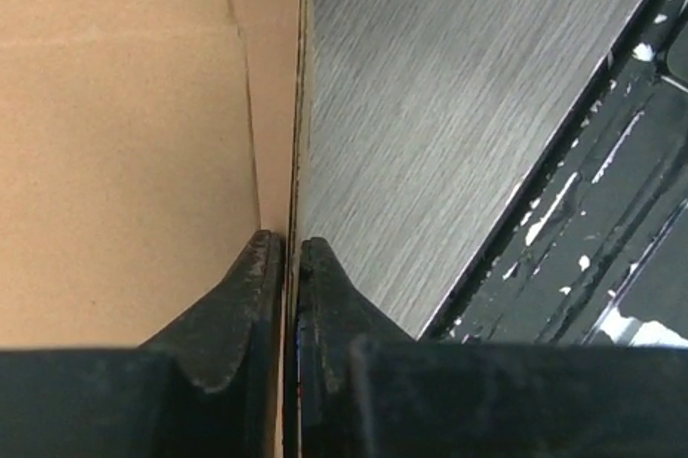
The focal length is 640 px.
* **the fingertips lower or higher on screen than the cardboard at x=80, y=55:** Lower.
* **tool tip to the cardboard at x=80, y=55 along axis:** 45mm.
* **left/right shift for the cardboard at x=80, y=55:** Left 52mm.
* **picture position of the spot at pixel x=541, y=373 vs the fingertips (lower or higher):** Lower.
